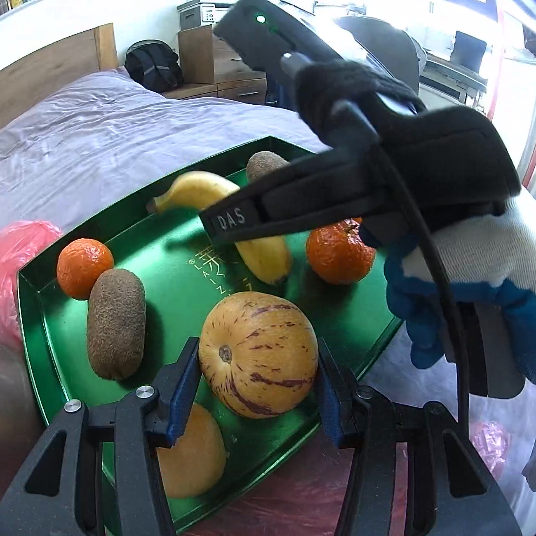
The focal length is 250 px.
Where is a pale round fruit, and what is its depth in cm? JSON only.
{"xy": [257, 343], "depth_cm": 8.5}
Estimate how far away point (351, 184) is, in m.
0.06
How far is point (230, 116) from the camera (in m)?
0.41
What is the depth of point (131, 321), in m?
0.13
